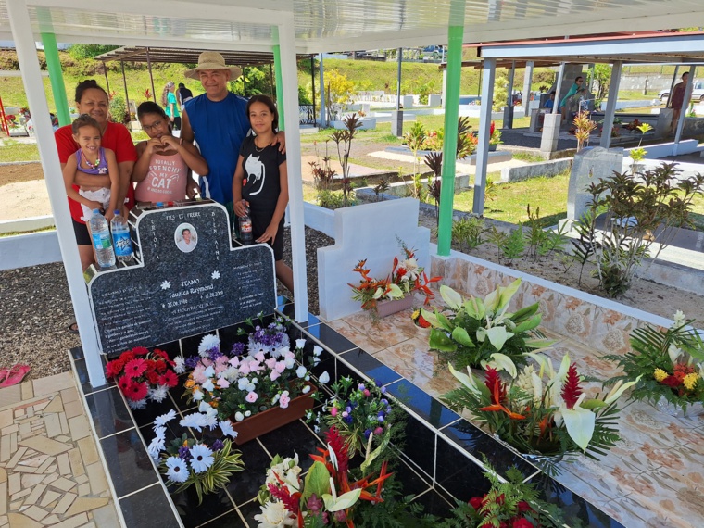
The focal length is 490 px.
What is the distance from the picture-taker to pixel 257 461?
2.89 metres

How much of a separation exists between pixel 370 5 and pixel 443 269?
7.98ft

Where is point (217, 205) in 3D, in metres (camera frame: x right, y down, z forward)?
(-1.01, -0.44, 3.65)

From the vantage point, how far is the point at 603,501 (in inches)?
90.4

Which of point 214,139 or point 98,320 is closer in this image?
point 98,320

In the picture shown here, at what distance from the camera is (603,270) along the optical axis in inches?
166

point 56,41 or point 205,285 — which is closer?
point 205,285

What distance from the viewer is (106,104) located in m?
3.82

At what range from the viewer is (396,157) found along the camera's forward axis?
14.0m

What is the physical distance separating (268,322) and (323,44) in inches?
181

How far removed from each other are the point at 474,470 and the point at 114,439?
1997mm

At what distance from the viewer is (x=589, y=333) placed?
3725 mm

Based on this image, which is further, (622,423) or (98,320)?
(98,320)

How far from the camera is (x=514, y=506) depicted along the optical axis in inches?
76.7

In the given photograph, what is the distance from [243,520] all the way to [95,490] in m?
0.94

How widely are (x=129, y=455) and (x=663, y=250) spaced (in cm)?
563

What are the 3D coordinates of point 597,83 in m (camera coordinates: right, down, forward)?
(18.08, -13.29, 35.97)

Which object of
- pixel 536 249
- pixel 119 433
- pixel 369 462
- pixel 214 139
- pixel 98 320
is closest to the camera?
pixel 369 462

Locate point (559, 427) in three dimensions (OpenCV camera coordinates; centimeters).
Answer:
(104, 82, 244)

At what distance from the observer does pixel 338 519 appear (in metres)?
2.01

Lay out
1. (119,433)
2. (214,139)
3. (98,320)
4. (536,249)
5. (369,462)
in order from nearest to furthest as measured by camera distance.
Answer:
1. (369,462)
2. (119,433)
3. (98,320)
4. (214,139)
5. (536,249)

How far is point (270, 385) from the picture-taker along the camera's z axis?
3.12 m

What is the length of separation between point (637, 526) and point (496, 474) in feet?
2.08
